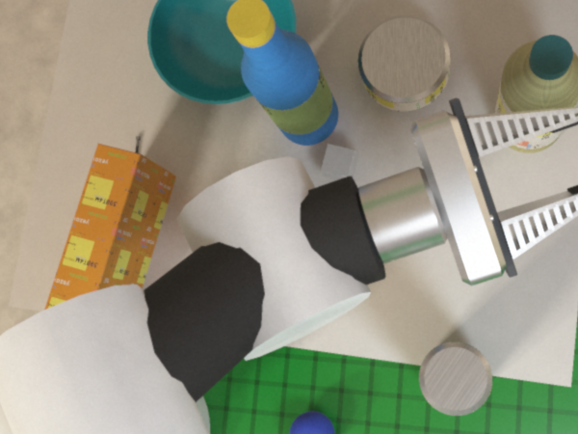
does the cube at column 338, row 162 sit further than 30 cm away from the lens
Write 1 for yes and 0 for no. -> 1
Would you say the ball at column 312, row 433 sits under 94 cm away from the camera? Write 1 for yes and 0 for no. -> 1
Say how far the ball at column 312, row 433 is from the cube at column 338, row 162. Use a full sentence. -> Taking depth into account, the ball at column 312, row 433 and the cube at column 338, row 162 are 24.1 cm apart.
